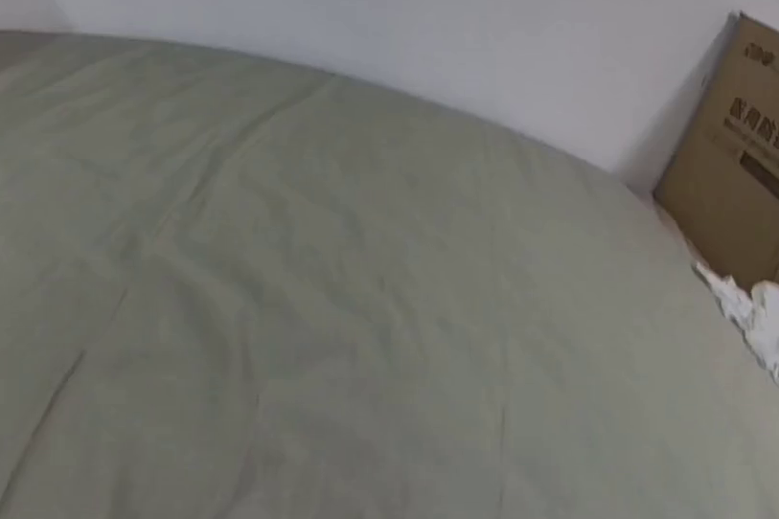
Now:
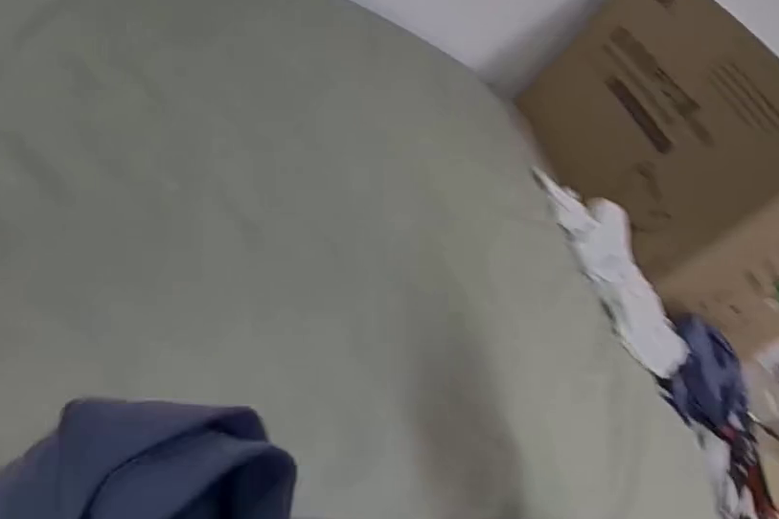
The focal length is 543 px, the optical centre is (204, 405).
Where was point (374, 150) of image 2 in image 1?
[559, 264]
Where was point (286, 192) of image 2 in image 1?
[499, 313]
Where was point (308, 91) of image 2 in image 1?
[485, 212]
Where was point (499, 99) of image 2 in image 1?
[641, 197]
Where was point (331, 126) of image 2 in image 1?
[516, 244]
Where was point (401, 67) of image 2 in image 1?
[554, 180]
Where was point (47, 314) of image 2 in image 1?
[301, 446]
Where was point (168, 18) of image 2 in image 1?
[341, 150]
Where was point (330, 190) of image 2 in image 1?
[534, 307]
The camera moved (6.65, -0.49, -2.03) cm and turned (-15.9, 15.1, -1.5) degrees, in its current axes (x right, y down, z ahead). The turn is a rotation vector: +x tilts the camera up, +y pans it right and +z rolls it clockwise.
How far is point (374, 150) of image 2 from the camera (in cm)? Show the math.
In image 1: (559, 264)
Lens distortion: too large to triangulate
Depth by eye ≈ 53.7 cm
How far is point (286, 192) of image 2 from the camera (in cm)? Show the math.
In image 1: (499, 313)
Lens distortion: too large to triangulate
Depth by eye ≈ 43.7 cm
